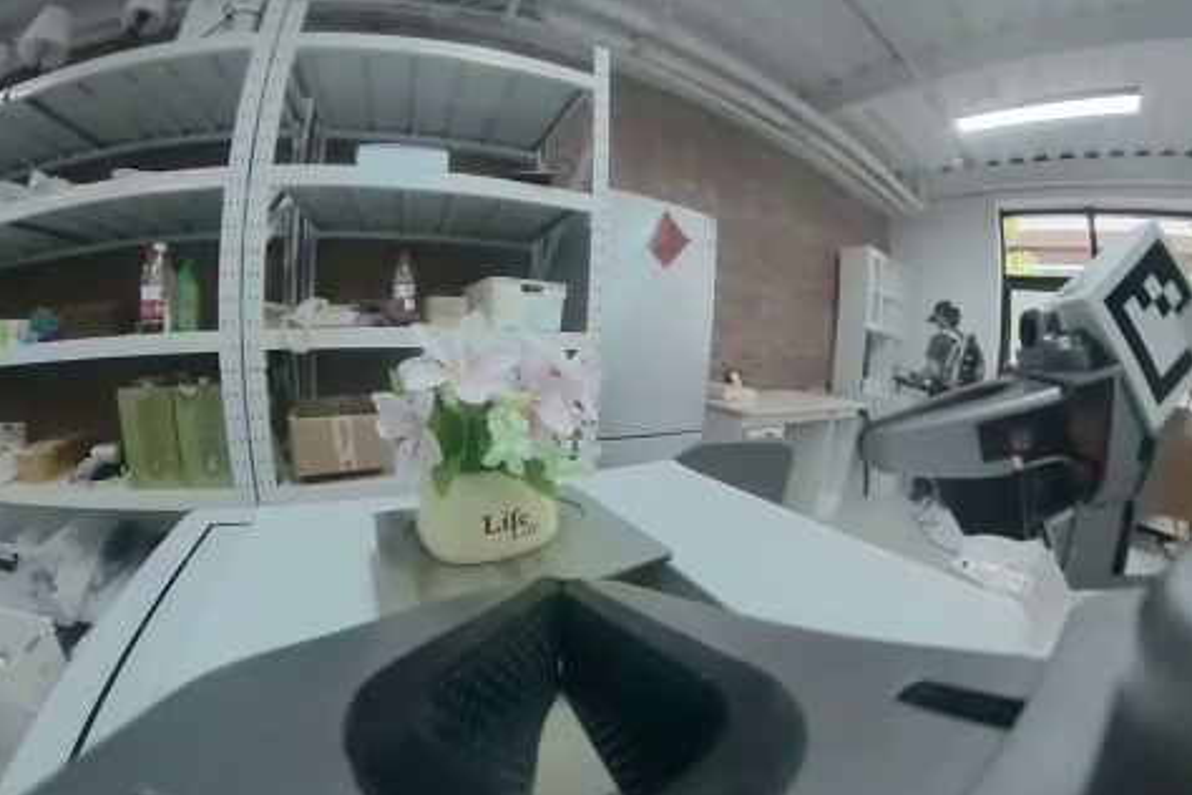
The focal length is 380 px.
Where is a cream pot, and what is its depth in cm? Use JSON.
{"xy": [486, 519], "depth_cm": 28.6}
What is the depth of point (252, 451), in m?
0.864
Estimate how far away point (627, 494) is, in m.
0.568
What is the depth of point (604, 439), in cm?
131.3
